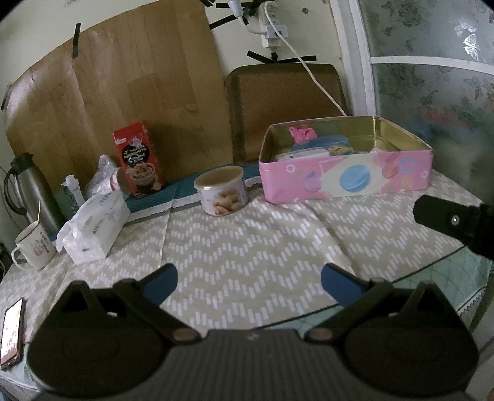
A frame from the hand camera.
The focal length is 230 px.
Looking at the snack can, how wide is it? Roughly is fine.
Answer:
3 inches.
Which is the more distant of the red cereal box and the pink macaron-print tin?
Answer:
The red cereal box.
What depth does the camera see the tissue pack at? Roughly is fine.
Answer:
12 inches.
